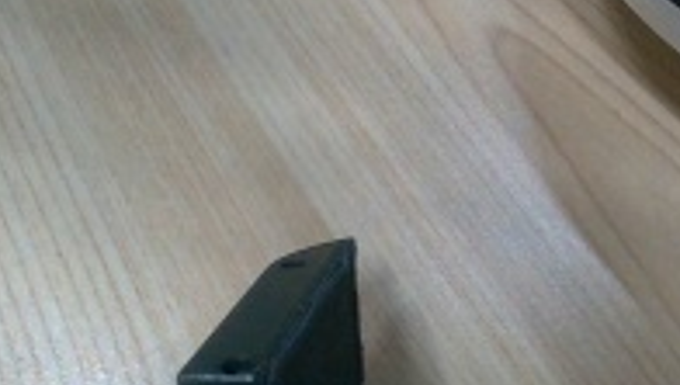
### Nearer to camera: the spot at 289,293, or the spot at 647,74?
the spot at 289,293

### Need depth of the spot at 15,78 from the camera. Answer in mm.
154 mm

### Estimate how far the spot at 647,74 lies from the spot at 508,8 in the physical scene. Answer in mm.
30 mm

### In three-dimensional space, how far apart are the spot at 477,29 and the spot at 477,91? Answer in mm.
16 mm

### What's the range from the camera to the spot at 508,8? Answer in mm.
146 mm

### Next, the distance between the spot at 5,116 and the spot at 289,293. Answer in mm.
89 mm

